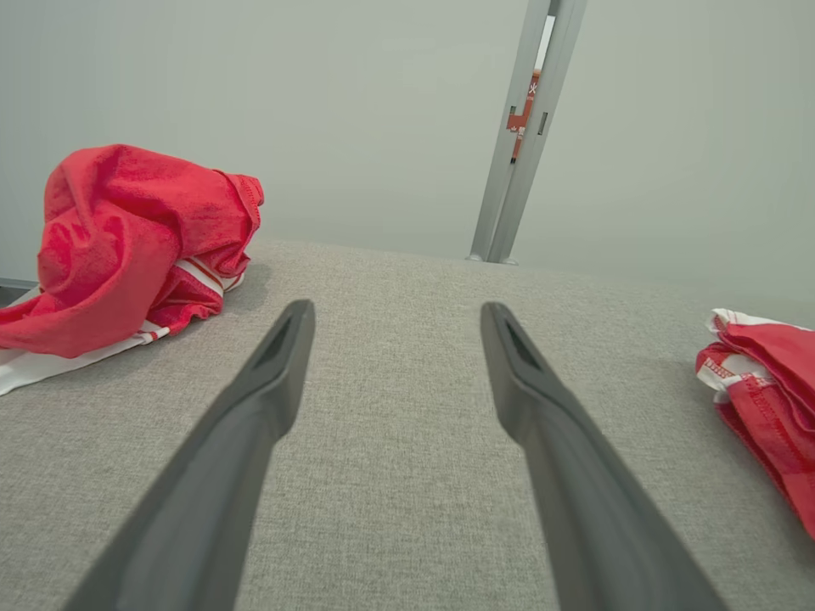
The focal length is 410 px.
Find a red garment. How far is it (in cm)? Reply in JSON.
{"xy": [148, 213], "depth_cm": 26.5}
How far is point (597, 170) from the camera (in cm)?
69.0
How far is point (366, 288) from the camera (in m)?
0.369
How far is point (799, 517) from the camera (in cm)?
20.0
